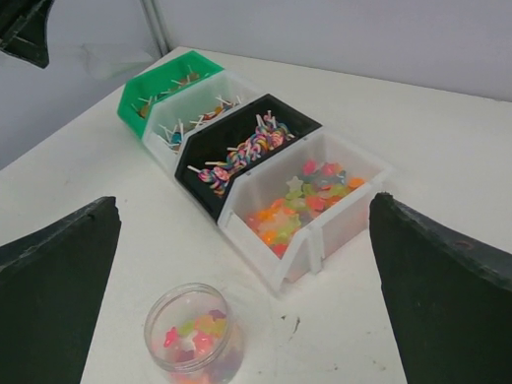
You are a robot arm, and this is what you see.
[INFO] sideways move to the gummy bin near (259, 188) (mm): 17 to the right
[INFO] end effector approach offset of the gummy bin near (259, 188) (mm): 219
